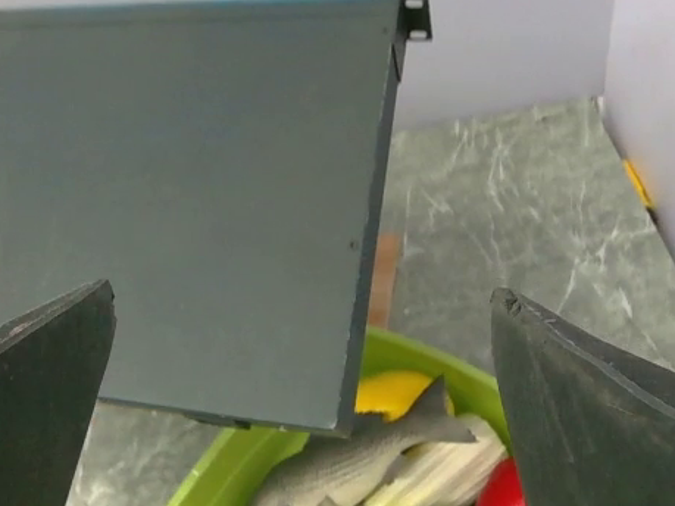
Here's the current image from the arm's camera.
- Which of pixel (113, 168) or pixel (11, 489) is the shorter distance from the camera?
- Pixel (11, 489).
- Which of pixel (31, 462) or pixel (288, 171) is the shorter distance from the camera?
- Pixel (31, 462).
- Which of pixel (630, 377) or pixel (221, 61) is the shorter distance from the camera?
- Pixel (630, 377).
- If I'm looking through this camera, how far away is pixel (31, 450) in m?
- 0.110 m.
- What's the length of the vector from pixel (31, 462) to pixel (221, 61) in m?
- 0.359 m.
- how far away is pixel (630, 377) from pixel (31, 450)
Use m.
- 0.097 m.
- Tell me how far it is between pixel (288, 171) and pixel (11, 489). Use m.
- 0.293 m.
